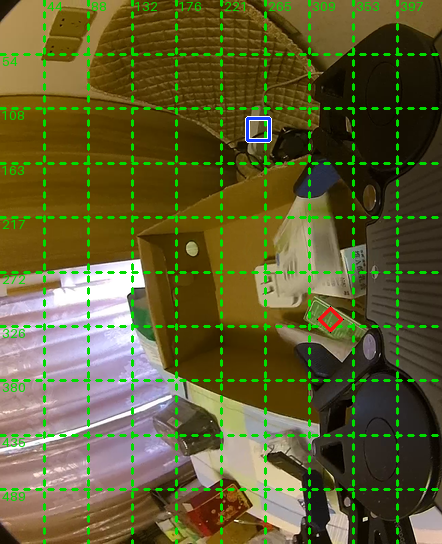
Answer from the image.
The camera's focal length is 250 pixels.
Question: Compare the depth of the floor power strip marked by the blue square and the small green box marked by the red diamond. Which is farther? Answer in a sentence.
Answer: The more distant is the floor power strip.

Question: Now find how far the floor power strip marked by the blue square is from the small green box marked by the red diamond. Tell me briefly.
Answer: Somewhere around 59.7 cm.

